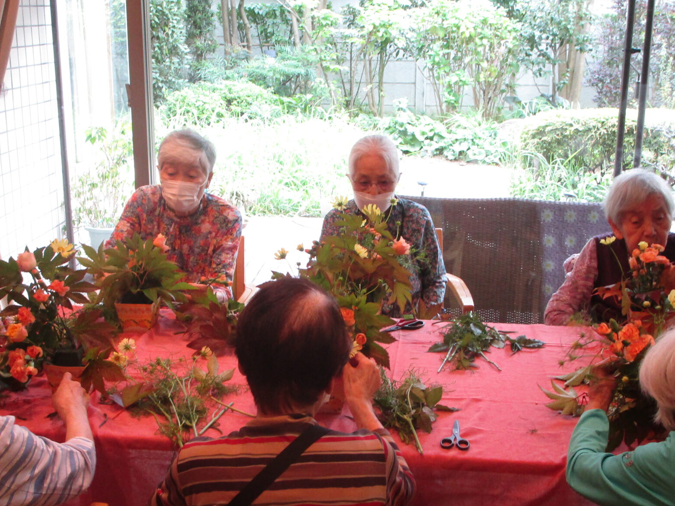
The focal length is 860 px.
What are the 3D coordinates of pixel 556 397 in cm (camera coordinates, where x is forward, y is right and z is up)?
(208, 53, -35)

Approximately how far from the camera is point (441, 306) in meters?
3.29

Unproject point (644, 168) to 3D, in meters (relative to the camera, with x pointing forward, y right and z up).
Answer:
(4.16, 1.46, 0.40)

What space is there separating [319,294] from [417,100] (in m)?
3.13

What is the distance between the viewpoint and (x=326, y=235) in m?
3.30

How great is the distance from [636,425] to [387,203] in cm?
159

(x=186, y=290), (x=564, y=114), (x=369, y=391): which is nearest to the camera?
(x=369, y=391)

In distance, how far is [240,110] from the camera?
4673 millimetres

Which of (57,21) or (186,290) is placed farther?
(57,21)

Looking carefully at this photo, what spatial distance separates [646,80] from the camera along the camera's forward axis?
13.7 feet

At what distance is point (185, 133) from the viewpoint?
10.9 feet

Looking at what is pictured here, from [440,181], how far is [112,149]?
5.89ft

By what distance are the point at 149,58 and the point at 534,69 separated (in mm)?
1963

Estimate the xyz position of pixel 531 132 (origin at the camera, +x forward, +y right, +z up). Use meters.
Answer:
(4.48, 1.00, 0.62)

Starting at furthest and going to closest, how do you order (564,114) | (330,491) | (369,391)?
(564,114) → (369,391) → (330,491)

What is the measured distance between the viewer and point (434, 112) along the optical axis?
455 cm

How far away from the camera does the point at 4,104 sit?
440 cm

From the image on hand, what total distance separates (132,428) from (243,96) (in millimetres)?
2965

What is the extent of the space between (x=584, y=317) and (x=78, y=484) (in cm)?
179

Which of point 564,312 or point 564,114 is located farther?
point 564,114

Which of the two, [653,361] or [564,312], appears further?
[564,312]

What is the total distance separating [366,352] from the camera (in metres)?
2.11

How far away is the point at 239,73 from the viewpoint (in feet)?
15.1
